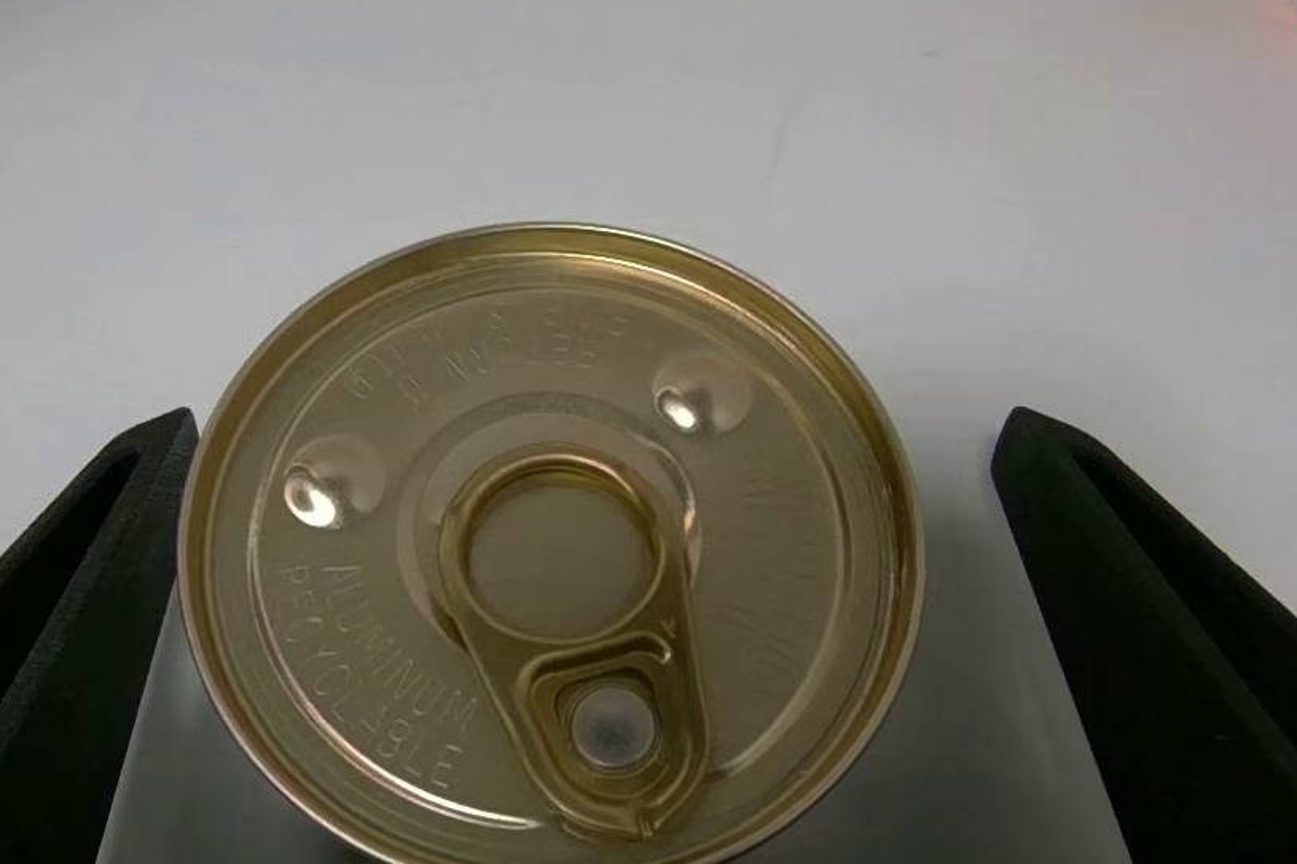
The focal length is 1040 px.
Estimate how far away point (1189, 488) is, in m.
0.145
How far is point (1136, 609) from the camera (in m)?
0.096
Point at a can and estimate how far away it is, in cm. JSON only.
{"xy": [550, 533], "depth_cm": 9.7}
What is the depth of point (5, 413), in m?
0.151
